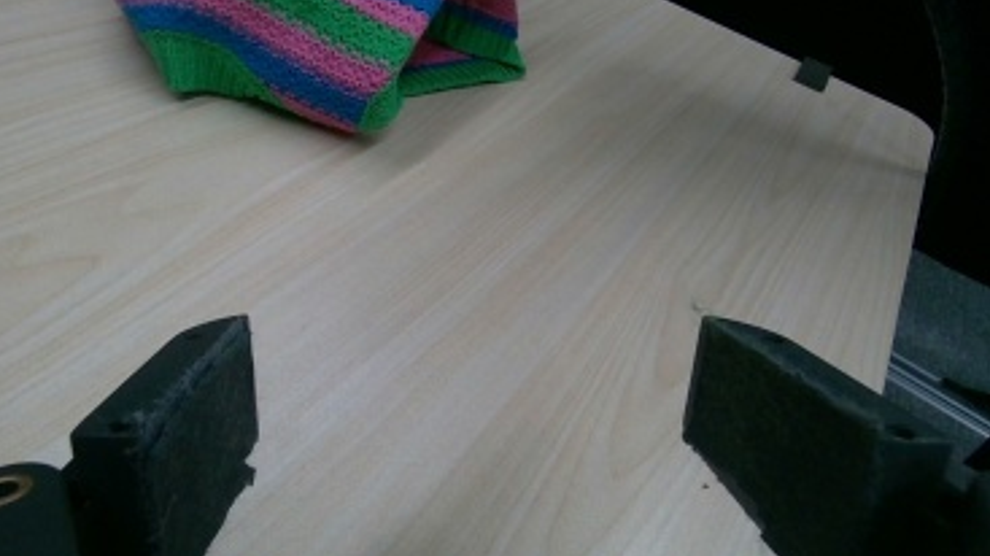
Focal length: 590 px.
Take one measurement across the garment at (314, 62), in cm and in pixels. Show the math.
Real size ≈ 18.5 cm
Opposite edges: (155, 62), (521, 62)
Apparent size = 521 − 155 = 366 px
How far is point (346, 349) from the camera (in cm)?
18.6
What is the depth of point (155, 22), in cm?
24.0
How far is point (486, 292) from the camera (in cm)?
21.3
